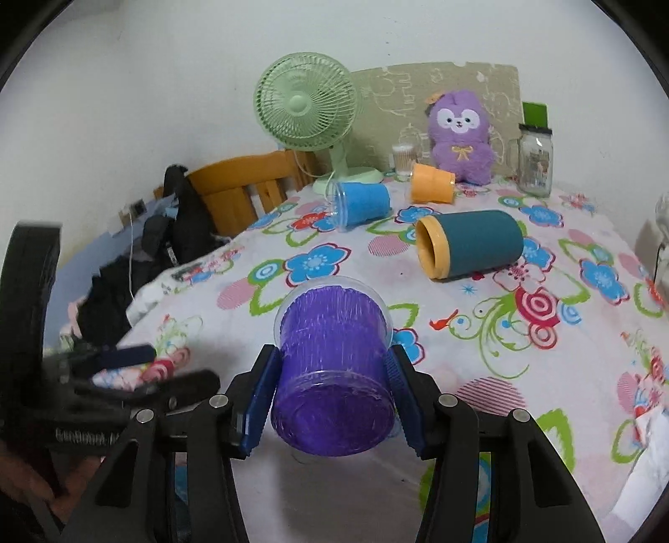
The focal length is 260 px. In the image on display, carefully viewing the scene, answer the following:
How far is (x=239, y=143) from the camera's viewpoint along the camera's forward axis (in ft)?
2.419

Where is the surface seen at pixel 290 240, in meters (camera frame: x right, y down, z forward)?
(-0.066, -0.070, 0.392)

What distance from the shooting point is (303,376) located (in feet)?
0.301

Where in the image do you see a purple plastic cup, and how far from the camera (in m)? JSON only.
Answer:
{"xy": [335, 372], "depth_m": 0.091}

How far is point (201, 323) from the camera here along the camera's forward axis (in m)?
0.274

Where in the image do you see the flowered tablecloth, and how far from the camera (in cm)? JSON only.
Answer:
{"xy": [523, 355], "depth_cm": 15.2}

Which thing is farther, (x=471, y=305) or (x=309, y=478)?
(x=471, y=305)

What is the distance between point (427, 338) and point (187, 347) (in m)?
0.241

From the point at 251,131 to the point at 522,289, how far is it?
83.2cm

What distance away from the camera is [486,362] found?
15.9 centimetres

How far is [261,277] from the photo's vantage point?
32.4 cm

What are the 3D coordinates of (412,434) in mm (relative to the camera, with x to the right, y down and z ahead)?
(26, 48, 71)

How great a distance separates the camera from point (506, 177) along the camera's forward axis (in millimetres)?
462

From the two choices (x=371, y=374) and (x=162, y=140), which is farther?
(x=162, y=140)

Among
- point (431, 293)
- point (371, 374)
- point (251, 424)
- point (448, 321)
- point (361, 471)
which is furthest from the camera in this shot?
point (431, 293)

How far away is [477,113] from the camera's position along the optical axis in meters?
0.381

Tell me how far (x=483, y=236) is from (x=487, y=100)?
1.511 feet

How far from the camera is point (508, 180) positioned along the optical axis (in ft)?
1.459

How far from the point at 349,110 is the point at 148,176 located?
1249mm
